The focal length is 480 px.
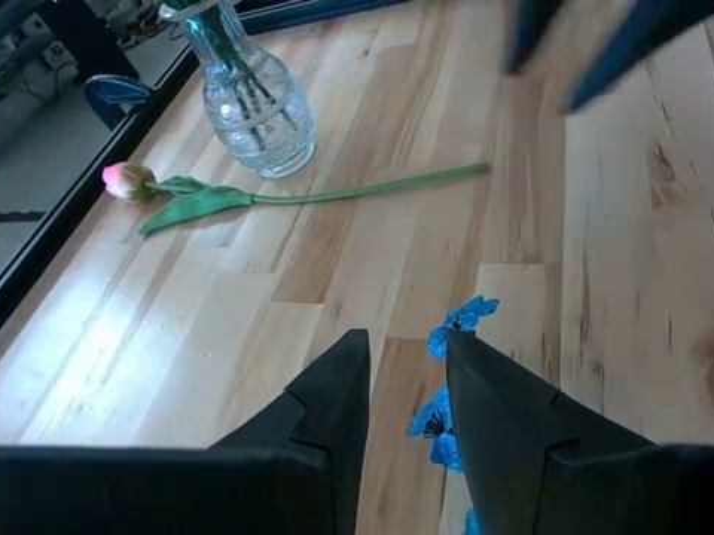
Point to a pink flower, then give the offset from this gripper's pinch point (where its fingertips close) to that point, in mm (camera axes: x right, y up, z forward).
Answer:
(247, 193), offset (-97, 77, 263)

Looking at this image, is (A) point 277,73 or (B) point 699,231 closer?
(B) point 699,231

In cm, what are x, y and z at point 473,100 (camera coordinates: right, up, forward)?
(8.7, 12.5, 35.9)

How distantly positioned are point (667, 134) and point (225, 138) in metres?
0.291

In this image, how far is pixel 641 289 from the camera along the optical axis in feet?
0.740

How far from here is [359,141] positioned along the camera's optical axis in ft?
1.231

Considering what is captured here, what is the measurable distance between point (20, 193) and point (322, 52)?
2.917m

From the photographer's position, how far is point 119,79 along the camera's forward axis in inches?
20.31

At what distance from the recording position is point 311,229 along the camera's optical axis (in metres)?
0.331

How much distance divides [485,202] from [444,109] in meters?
0.109

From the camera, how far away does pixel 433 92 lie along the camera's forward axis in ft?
1.258

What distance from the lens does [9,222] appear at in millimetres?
2573

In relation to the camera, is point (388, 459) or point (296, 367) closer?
point (388, 459)

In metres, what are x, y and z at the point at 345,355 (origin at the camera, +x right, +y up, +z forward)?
(-0.002, -0.016, 0.089)

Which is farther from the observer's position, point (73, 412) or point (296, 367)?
point (73, 412)

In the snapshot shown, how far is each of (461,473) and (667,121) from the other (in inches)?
9.46

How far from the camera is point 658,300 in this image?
21.9cm

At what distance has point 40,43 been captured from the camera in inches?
137.84
